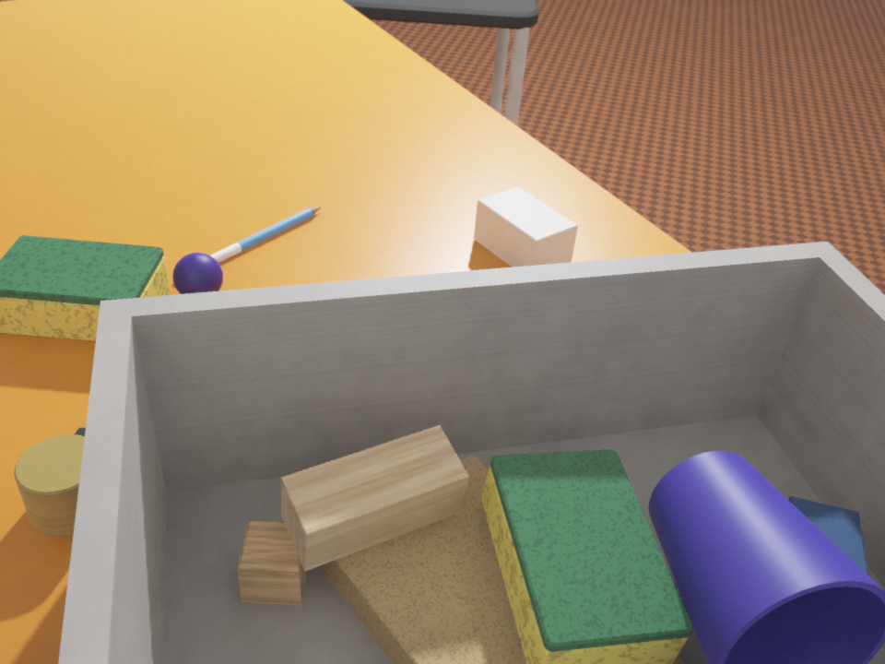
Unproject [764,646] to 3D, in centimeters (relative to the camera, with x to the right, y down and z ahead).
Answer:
(13.9, 13.5, 37.2)

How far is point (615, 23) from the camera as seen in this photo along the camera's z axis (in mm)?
2972

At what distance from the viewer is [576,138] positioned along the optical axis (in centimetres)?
223.3

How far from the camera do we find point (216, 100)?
85.6cm

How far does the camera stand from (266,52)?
0.963m

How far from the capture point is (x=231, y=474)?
1.518ft

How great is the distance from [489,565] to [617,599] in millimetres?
71

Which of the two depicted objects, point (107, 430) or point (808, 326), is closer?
point (107, 430)

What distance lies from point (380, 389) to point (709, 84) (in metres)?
2.419

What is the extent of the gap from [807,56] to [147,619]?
9.809ft

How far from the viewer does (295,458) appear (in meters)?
0.466

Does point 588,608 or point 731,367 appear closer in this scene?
point 588,608

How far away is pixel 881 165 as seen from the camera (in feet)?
7.294

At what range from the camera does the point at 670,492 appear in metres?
0.386

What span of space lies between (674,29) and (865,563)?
286.3 centimetres

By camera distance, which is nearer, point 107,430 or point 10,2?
point 107,430

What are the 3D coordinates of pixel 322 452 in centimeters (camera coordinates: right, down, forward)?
(-6.5, 6.5, 46.8)
